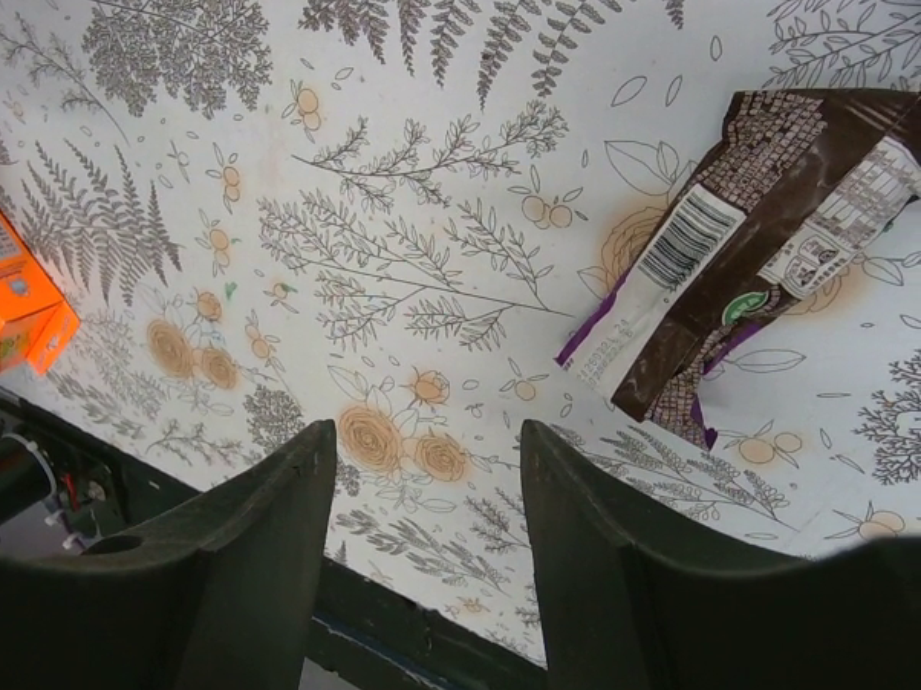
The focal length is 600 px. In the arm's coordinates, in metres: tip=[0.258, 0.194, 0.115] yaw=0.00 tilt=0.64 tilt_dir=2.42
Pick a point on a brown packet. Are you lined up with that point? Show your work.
Brown packet: at (810, 172)
Spot straight below the gripper: (561, 299)
Gap right in the image ~ 0.070 m
Gap up in the image ~ 0.057 m
Image right, in the arm's axes = (cos(yaw), sin(yaw)) = (cos(0.00), sin(0.00)) = (1.000, 0.000)
Image up, in the arm's axes = (-sin(yaw), cos(yaw)) = (0.000, 1.000)
Move = gap right * image right + gap up * image up = 0.070 * (1.000, 0.000) + 0.057 * (0.000, 1.000) = (0.070, 0.057) m
New position = tip + move = (0.258, 0.194) + (0.070, 0.057) = (0.328, 0.251) m
Length of the move = sqrt(0.070**2 + 0.057**2) = 0.090 m
Lined up (within 0.02 m)? 0.090 >= 0.02, so no
